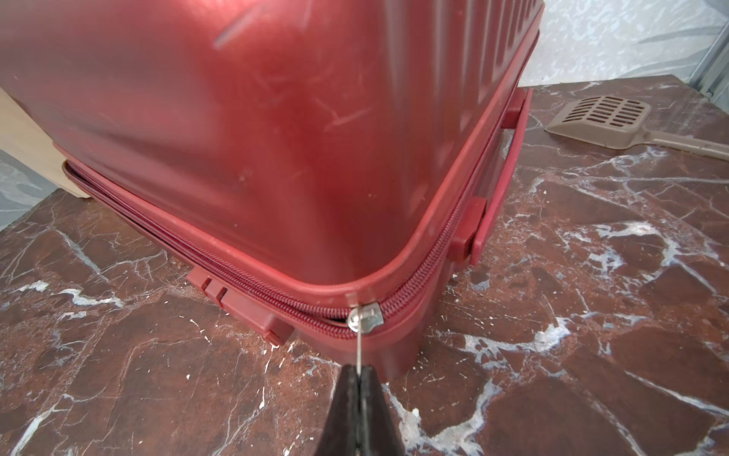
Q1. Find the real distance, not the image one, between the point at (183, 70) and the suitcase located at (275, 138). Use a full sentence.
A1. The real-world distance between the point at (183, 70) and the suitcase located at (275, 138) is approximately 22 mm.

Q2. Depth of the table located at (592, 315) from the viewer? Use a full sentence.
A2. From the viewpoint of this photo, the table located at (592, 315) is 213 mm away.

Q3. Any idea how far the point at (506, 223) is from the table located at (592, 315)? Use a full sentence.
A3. A string stretched from the point at (506, 223) to the table located at (592, 315) would measure 108 mm.

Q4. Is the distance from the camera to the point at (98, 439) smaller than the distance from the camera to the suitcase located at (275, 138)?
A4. no

